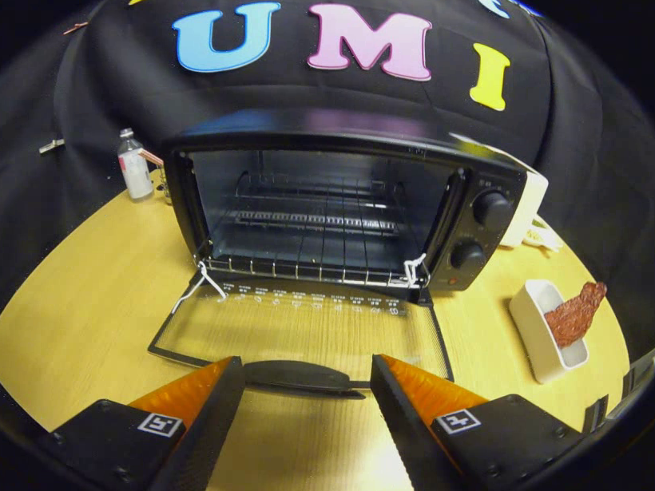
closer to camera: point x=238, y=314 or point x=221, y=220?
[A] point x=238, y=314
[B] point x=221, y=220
A
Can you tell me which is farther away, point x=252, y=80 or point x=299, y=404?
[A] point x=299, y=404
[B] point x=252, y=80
B
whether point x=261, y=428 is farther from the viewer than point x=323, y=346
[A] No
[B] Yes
A
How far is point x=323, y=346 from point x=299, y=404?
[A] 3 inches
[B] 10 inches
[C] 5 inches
A
